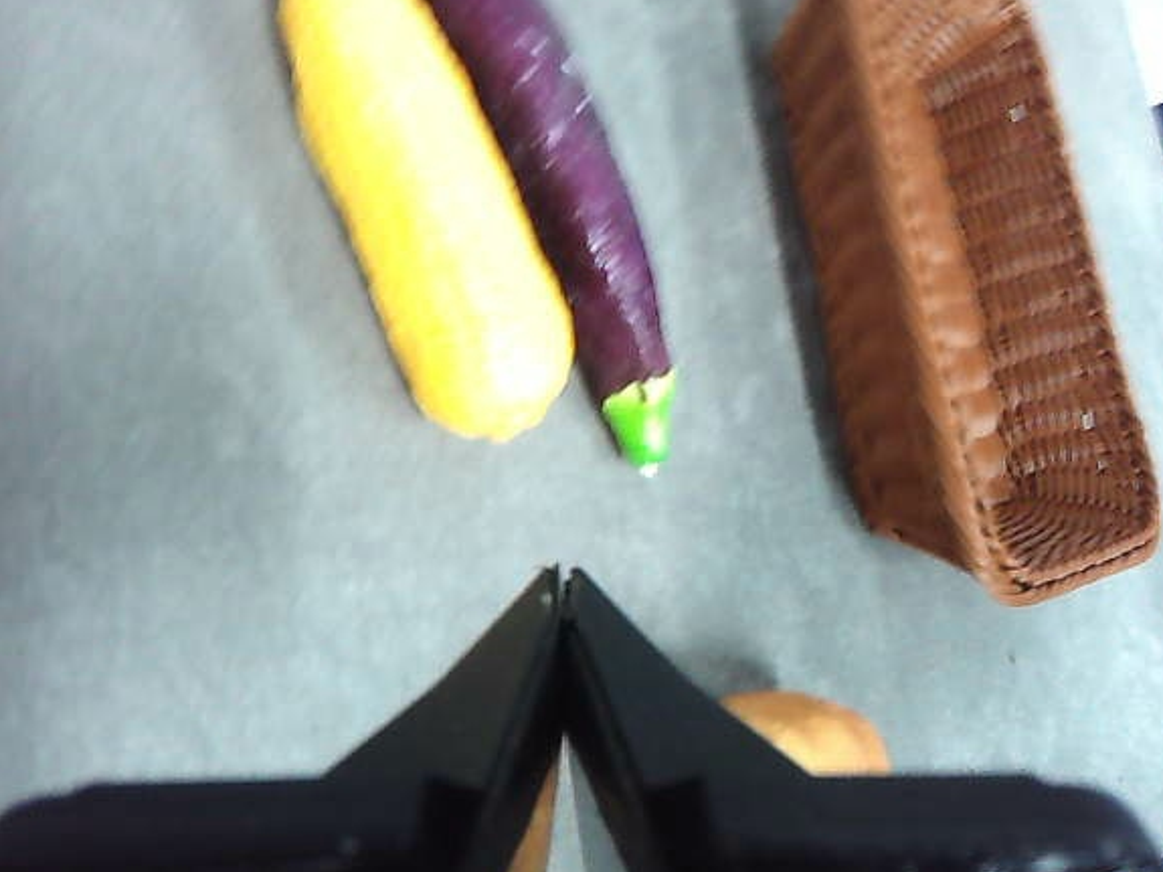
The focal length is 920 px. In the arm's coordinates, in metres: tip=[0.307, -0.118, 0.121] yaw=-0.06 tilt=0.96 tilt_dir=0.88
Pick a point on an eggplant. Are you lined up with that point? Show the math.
Eggplant: at (512, 49)
Going straight down, the gripper lands at: (262, 665)
Offset right in the picture ≈ 0.036 m
Offset up in the picture ≈ 0.166 m
Picture right, in the arm's axes = (cos(yaw), sin(yaw)) = (cos(-0.06), sin(-0.06)) = (0.998, -0.060)
Picture up, in the arm's axes = (-sin(yaw), cos(yaw)) = (0.060, 0.998)
Move = offset right × picture right + offset up × picture up = 0.036 × (0.998, -0.060) + 0.166 × (0.060, 0.998) = (0.046, 0.164) m
Goal = tip + move = (0.307, -0.118) + (0.046, 0.164) = (0.353, 0.046) m
Length of the move = √(0.046² + 0.164²) = 0.170 m
Lined up (within 0.02 m)? 0.170 ≥ 0.02, so no
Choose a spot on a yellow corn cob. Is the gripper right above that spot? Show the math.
Yellow corn cob: at (472, 310)
Going straight down, the gripper lands at: (262, 665)
Offset right in the picture ≈ 0.029 m
Offset up in the picture ≈ 0.085 m
Picture right, in the arm's axes = (cos(yaw), sin(yaw)) = (cos(-0.06), sin(-0.06)) = (0.998, -0.060)
Picture up, in the arm's axes = (-sin(yaw), cos(yaw)) = (0.060, 0.998)
Move = offset right × picture right + offset up × picture up = 0.029 × (0.998, -0.060) + 0.085 × (0.060, 0.998) = (0.034, 0.083) m
Goal = tip + move = (0.307, -0.118) + (0.034, 0.083) = (0.341, -0.035) m
Length of the move = √(0.034² + 0.083²) = 0.090 m
Lined up (within 0.02 m)? 0.090 ≥ 0.02, so no
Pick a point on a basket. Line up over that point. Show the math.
Basket: at (994, 433)
Going straight down, the gripper lands at: (262, 665)
Offset right in the picture ≈ 0.368 m
Offset up in the picture ≈ 0.133 m
Picture right, in the arm's axes = (cos(yaw), sin(yaw)) = (cos(-0.06), sin(-0.06)) = (0.998, -0.060)
Picture up, in the arm's axes = (-sin(yaw), cos(yaw)) = (0.060, 0.998)
Move = offset right × picture right + offset up × picture up = 0.368 × (0.998, -0.060) + 0.133 × (0.060, 0.998) = (0.375, 0.111) m
Goal = tip + move = (0.307, -0.118) + (0.375, 0.111) = (0.682, -0.007) m
Length of the move = √(0.375² + 0.111²) = 0.391 m
Already lined up (within 0.02 m)? 0.391 ≥ 0.02, so no
